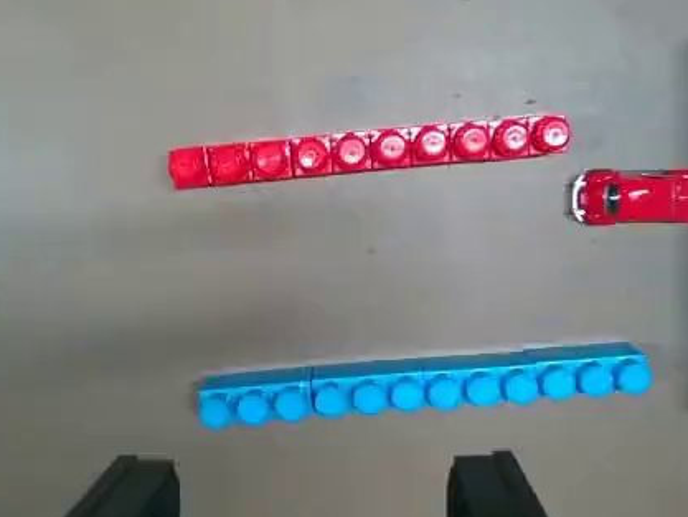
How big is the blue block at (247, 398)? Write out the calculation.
True size: about 8.9 cm
Opposite edges: (200, 403), (309, 393)
Size in pixels = sqrt((309 - 200)^2 + (403 - 393)^2) = 109 px
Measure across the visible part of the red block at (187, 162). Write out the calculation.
True size: about 3.0 cm
Opposite edges: (185, 147), (191, 187)
Size in pixels = sqrt((191 - 185)^2 + (187 - 147)^2) = 40 px
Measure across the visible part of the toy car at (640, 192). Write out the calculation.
True size: about 4.0 cm
Opposite edges: (640, 172), (640, 222)
Size in pixels = 222 - 172 = 50 px
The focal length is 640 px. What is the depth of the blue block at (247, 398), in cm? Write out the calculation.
Depth = focal length * true size / size in pixels = 640 * 8.9 / 109 = 52.3 cm
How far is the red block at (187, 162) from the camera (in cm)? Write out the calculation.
Depth = focal length * true size / size in pixels = 640 * 3.0 / 40 = 48.0 cm
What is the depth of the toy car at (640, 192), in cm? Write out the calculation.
Depth = focal length * true size / size in pixels = 640 * 4.0 / 50 = 51.2 cm
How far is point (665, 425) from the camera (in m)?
0.584
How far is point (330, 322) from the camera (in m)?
0.562
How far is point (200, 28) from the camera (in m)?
0.517
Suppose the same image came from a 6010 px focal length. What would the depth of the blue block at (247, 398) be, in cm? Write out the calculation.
Depth = focal length * true size / size in pixels = 6010 * 8.9 / 109 = 490.7 cm
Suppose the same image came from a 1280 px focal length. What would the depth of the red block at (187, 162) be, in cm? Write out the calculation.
Depth = focal length * true size / size in pixels = 1280 * 3.0 / 40 = 96.0 cm
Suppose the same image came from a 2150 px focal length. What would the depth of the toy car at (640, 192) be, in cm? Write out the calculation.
Depth = focal length * true size / size in pixels = 2150 * 4.0 / 50 = 172.0 cm
